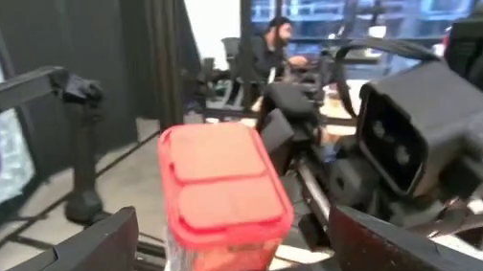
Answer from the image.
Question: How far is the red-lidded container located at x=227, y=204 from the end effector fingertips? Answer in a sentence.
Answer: The Euclidean distance from the gripper fingertips to the red-lidded container located at x=227, y=204 is 0.9 centimetres.

